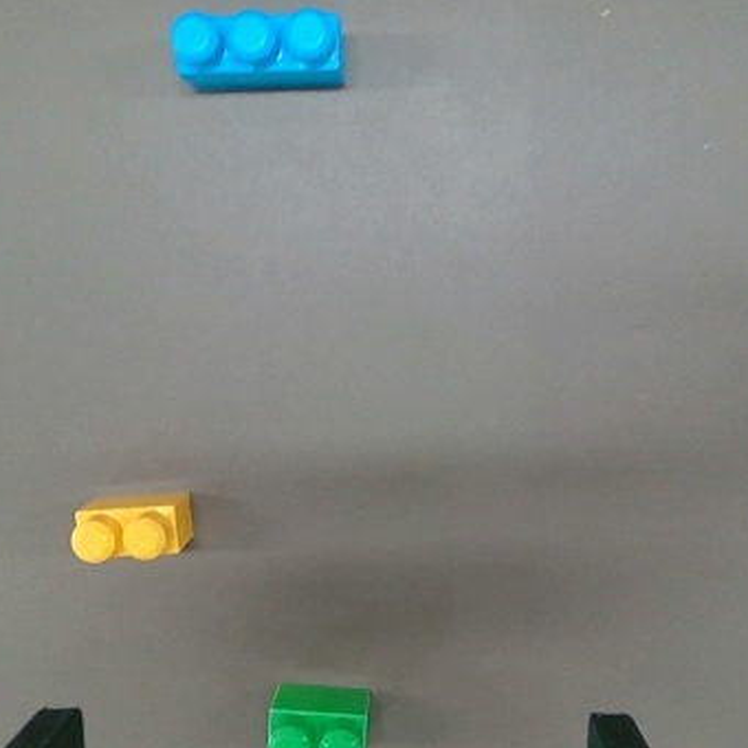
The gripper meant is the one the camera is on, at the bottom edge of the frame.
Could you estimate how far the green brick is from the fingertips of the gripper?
41.0 centimeters
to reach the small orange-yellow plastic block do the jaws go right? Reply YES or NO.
NO
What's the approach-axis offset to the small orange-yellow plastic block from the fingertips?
35.5 centimeters
